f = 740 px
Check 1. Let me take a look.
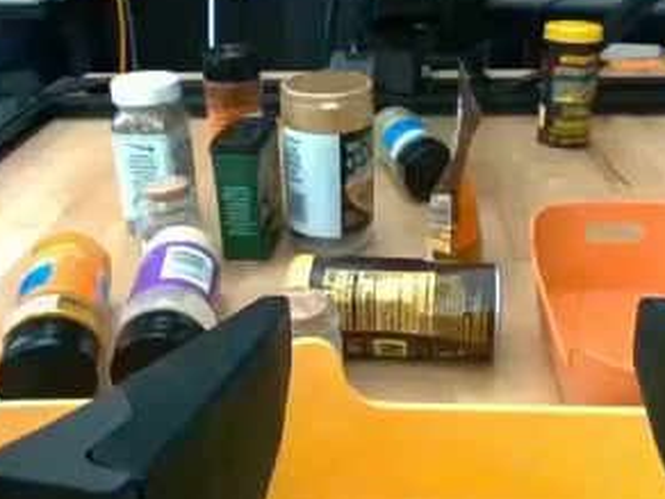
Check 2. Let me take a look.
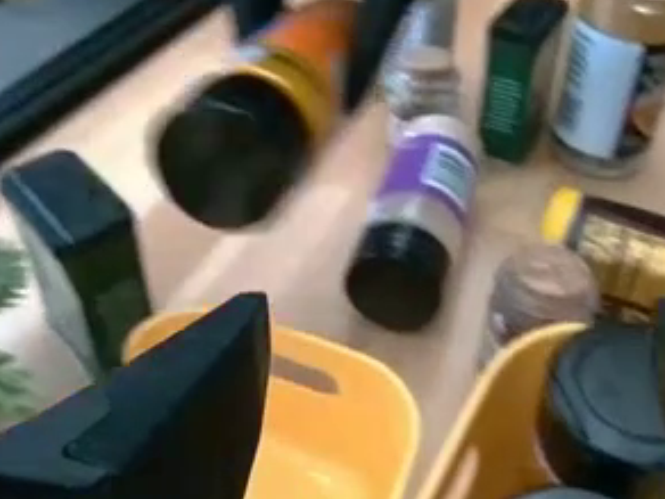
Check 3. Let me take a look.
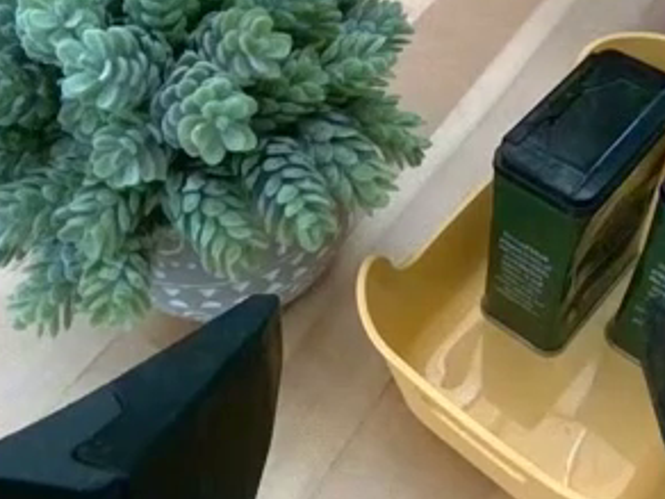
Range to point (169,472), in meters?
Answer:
0.069 m
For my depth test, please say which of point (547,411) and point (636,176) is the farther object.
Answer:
Point (547,411)
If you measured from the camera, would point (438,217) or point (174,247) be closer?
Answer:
Point (174,247)
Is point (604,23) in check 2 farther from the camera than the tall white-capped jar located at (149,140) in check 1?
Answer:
No
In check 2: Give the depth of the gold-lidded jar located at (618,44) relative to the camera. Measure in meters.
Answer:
0.357 m
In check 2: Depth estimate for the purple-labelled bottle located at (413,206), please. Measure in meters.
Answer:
0.325 m
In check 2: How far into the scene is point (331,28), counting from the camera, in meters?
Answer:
0.258 m
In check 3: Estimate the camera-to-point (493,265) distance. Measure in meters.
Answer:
0.227 m
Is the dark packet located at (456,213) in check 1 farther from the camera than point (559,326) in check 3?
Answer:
Yes
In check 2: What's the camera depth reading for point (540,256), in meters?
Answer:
0.280 m
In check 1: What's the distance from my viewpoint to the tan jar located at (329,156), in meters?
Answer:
0.452 m
